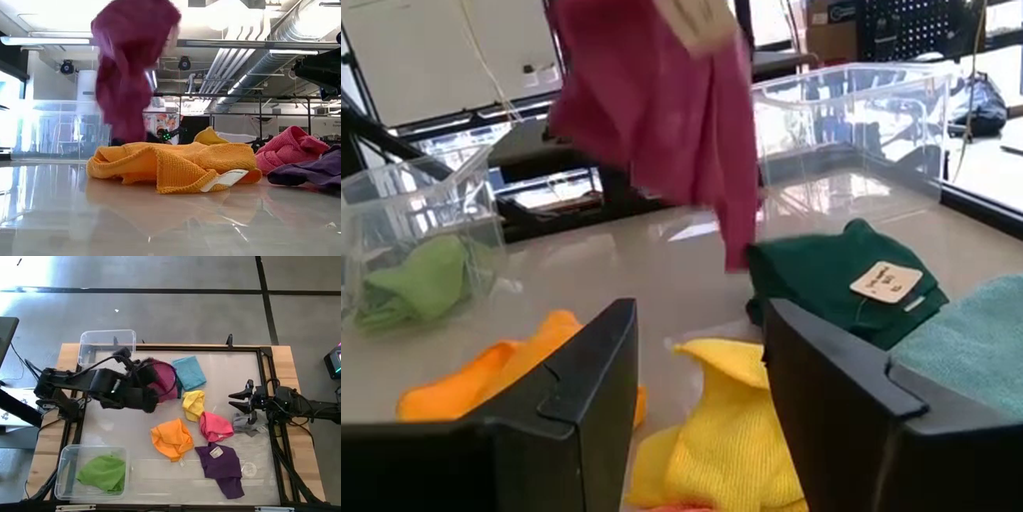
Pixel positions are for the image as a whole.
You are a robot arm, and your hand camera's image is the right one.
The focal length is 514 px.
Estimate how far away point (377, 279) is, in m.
0.518
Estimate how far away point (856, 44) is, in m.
2.569
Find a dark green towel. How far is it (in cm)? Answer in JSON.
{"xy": [845, 287], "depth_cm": 37.0}
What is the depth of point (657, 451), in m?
0.281
